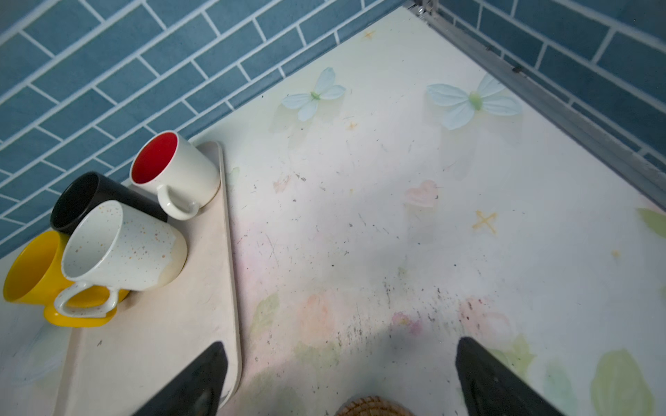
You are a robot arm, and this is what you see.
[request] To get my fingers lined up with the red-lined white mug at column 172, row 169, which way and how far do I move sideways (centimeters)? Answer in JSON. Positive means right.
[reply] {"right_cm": -21.3}
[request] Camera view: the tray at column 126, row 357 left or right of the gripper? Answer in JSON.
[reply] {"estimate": "left"}
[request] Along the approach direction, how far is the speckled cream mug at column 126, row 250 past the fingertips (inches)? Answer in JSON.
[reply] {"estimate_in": 6.2}
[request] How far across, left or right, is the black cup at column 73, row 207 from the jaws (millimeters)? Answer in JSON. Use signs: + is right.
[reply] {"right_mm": -369}
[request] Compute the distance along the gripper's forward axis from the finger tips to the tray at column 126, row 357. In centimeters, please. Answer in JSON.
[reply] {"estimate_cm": 13.6}
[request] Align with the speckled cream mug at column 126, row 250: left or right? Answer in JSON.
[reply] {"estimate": "left"}
